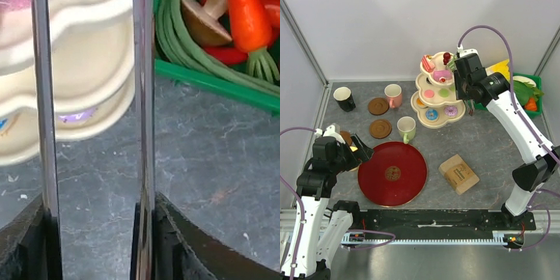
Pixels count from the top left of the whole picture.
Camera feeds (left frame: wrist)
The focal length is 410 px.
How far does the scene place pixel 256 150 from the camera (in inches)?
20.13

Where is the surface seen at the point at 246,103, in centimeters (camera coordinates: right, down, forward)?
(13.0, -4.5, 51.4)

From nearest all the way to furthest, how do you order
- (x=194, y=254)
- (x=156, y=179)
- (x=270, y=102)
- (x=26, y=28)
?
(x=194, y=254) → (x=26, y=28) → (x=270, y=102) → (x=156, y=179)

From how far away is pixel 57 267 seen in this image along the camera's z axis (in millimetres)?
123

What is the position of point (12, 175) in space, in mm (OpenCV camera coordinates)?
(-148, 42, 461)

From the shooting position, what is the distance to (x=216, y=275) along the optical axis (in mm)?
75

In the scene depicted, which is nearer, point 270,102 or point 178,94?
point 270,102

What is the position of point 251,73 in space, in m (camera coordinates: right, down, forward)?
(0.130, -0.078, 0.491)

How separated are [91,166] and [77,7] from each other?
26.7 centimetres

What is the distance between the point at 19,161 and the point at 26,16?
248 millimetres

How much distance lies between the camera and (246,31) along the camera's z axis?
451 millimetres

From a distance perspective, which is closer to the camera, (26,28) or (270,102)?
(26,28)

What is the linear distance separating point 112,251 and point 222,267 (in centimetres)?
40.3

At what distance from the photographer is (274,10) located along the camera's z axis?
18.64 inches

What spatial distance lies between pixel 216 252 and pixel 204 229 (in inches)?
16.17

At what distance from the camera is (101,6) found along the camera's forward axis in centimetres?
23.7

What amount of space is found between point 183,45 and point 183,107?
80 millimetres

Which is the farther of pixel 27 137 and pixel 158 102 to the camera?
pixel 158 102

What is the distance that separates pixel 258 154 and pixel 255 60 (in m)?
0.114

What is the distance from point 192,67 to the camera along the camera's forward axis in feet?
1.496

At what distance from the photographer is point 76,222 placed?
0.466 metres

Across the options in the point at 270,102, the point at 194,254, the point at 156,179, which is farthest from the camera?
the point at 156,179

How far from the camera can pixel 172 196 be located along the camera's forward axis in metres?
0.488
